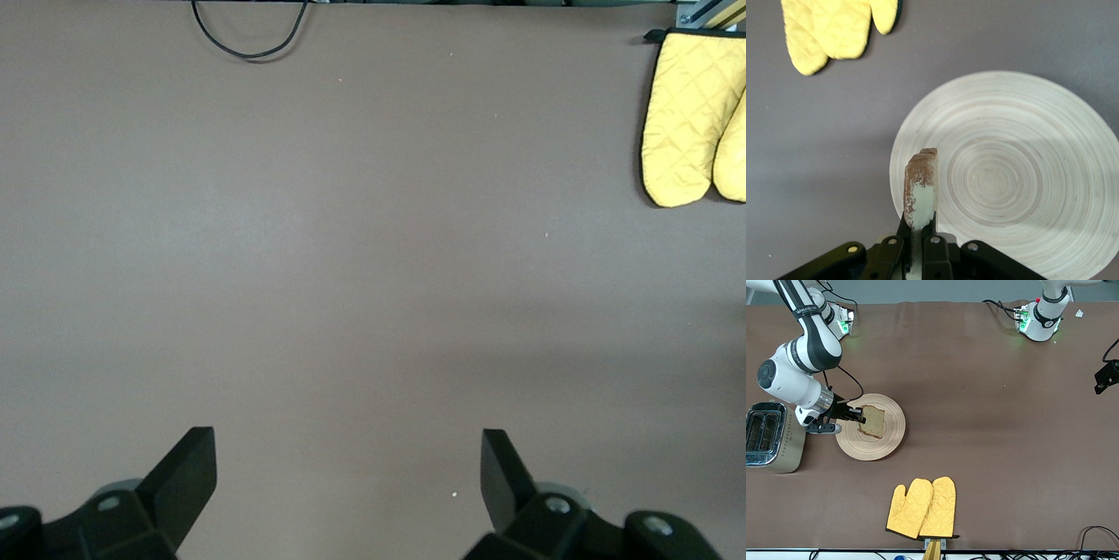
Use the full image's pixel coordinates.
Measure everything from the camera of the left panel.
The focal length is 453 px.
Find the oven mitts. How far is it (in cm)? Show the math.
Position in the image: (697, 116)
Edges: (694, 31), (694, 201)
Span in the image = 201 - 31 = 170 px
Real span ≈ 22.5 cm
Distance = focal length × real span / span in the image = 453 × 22.5 / 170 = 60.0 cm
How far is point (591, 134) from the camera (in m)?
0.624
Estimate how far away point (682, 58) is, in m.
0.603
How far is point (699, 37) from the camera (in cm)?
60.0
